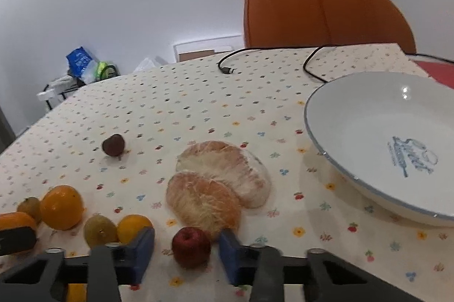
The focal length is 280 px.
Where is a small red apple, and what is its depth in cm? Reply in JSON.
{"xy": [191, 247], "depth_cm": 15.1}
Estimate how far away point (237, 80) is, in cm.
37.3
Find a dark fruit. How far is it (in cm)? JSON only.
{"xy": [113, 144], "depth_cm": 27.9}
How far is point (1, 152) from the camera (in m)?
2.331
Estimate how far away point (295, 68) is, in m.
0.364
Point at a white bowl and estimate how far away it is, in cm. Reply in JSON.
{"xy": [361, 102], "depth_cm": 21.8}
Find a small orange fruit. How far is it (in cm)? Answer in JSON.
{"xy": [75, 294], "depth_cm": 13.3}
